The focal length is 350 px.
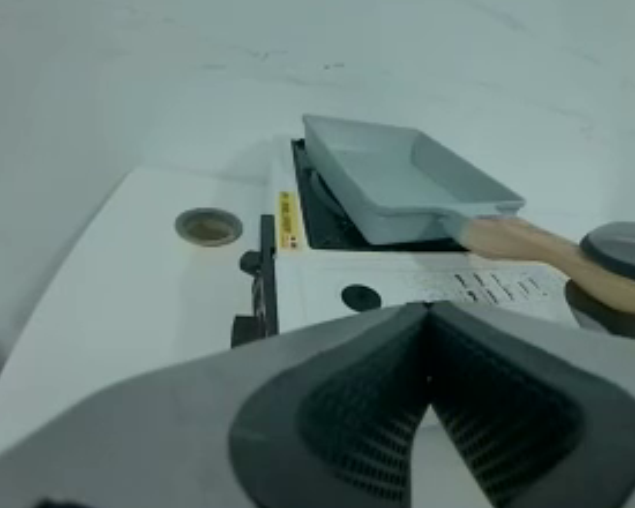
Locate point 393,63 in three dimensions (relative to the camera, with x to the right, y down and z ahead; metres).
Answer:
(0.091, -0.244, 0.398)

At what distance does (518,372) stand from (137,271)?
12.46 inches

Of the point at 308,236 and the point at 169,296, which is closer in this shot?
the point at 308,236

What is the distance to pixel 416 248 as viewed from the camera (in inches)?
10.29

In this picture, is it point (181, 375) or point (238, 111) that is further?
point (238, 111)

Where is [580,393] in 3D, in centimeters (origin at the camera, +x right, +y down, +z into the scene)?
(4.8, 3.2, 5.8)

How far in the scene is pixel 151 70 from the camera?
384 mm

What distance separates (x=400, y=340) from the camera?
9.9cm

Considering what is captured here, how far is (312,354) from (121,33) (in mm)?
445

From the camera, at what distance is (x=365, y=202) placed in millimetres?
244

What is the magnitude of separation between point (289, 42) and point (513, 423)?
16.78 inches

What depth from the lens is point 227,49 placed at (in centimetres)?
37.5

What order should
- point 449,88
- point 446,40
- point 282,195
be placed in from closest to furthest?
1. point 282,195
2. point 446,40
3. point 449,88

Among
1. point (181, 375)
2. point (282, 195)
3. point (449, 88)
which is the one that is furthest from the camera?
point (449, 88)

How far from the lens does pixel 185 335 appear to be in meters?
0.28

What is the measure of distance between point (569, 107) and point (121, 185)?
69.3cm

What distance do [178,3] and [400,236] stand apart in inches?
14.23

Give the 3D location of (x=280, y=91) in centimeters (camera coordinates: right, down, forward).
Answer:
(-5.4, -19.8, 41.1)

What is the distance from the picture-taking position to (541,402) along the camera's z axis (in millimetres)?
66

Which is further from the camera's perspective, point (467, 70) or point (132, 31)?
point (467, 70)

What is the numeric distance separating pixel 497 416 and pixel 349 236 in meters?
0.19

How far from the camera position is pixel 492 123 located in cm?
46.6

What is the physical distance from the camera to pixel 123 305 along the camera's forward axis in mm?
286
